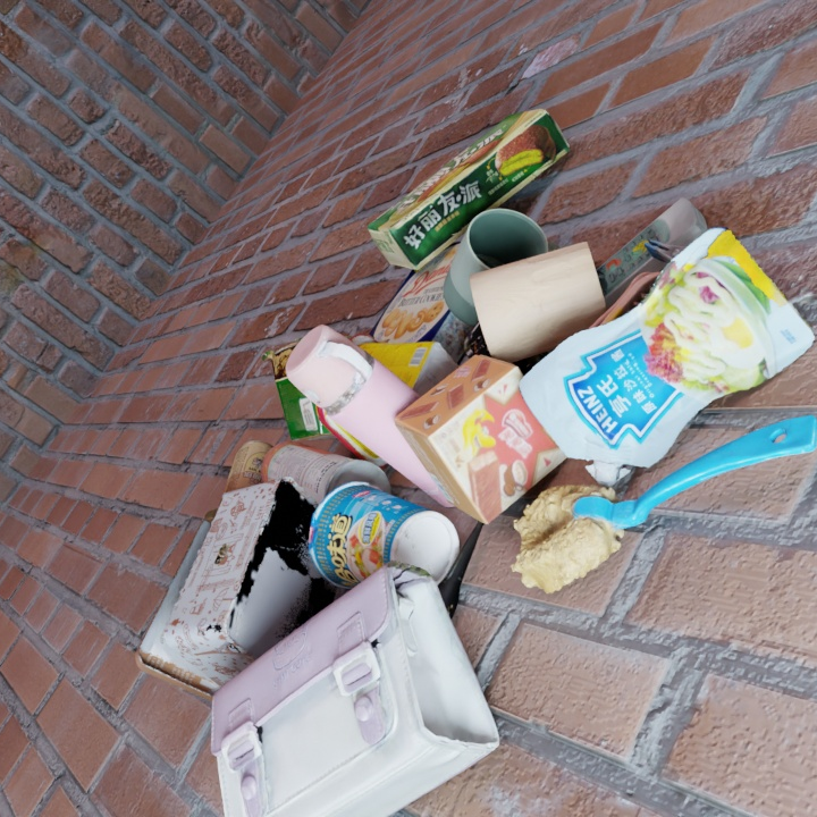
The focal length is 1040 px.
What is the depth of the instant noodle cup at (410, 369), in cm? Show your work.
Edges: (439, 342), (355, 454)
Real span ≈ 14.1 cm
Span in pixels = √((439 - 355)² + (454 - 342)²) = 140 px
Distance = focal length × real span / span in pixels = 1040 × 14.1 / 140 = 104.7 cm
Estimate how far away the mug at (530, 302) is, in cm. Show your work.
Edges: (478, 325), (601, 287)
Real span ≈ 11.2 cm
Span in pixels = √((601 - 478)² + (325 - 287)²) = 129 px
Distance = focal length × real span / span in pixels = 1040 × 11.2 / 129 = 90.3 cm
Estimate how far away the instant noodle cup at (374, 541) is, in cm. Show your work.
Edges: (307, 542), (460, 542)
Real span ≈ 13.1 cm
Span in pixels = 460 - 307 = 153 px
Distance = focal length × real span / span in pixels = 1040 × 13.1 / 153 = 89.0 cm
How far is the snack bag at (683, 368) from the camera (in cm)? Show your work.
Edges: (557, 446), (770, 281)
Real span ≈ 19.2 cm
Span in pixels = √((770 - 557)² + (446 - 281)²) = 269 px
Distance = focal length × real span / span in pixels = 1040 × 19.2 / 269 = 74.2 cm
